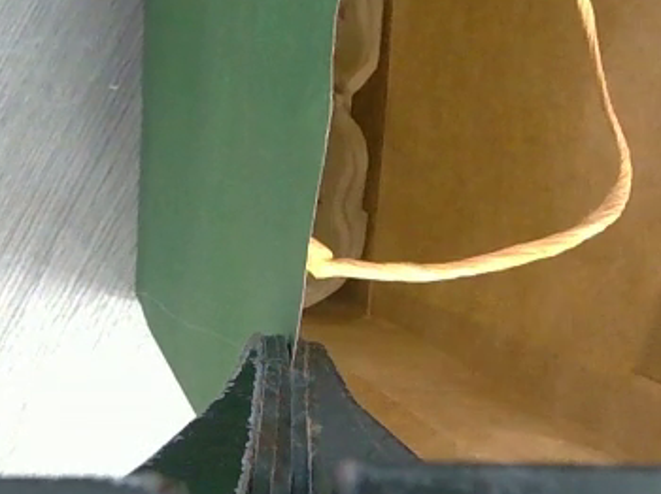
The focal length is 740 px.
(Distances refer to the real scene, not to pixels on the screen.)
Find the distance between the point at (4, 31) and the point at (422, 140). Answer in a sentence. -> The segment joining the point at (4, 31) and the point at (422, 140) has a length of 195 millimetres.
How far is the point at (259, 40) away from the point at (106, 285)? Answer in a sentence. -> The direct distance between the point at (259, 40) and the point at (106, 285) works out to 230 millimetres.
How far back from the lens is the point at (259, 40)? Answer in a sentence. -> In camera coordinates, the point at (259, 40) has a depth of 174 millimetres.
